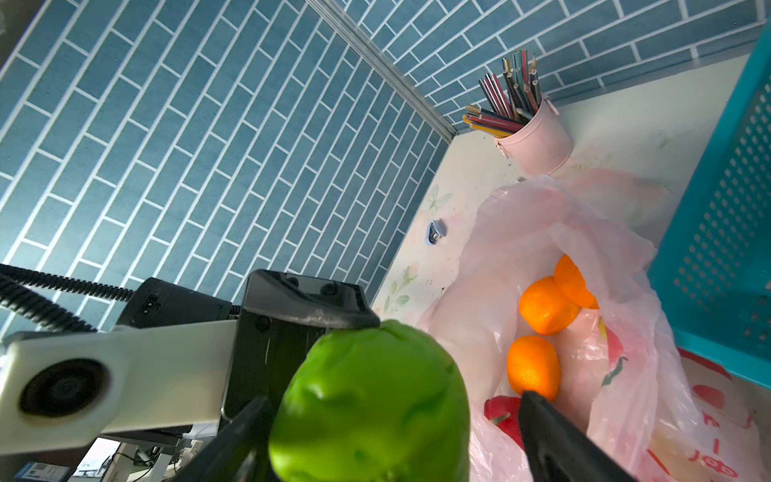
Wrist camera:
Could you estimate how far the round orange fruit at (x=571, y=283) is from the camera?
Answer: roughly 328 millimetres
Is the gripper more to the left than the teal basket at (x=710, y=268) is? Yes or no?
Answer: yes
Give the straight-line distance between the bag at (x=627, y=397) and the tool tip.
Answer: roughly 222 millimetres
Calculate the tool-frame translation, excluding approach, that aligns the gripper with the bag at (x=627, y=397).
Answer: right 183 millimetres, then down 99 millimetres
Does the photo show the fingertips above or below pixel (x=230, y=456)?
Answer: above
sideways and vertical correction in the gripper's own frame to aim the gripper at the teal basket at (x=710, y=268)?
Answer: right 307 millimetres, then down 40 millimetres
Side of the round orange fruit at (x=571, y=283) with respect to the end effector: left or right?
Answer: right
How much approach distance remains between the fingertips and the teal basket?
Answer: roughly 160 millimetres
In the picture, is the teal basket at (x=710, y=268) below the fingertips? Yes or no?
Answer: no
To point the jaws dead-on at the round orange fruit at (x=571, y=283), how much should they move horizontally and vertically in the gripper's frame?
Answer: right 220 millimetres, then down 91 millimetres
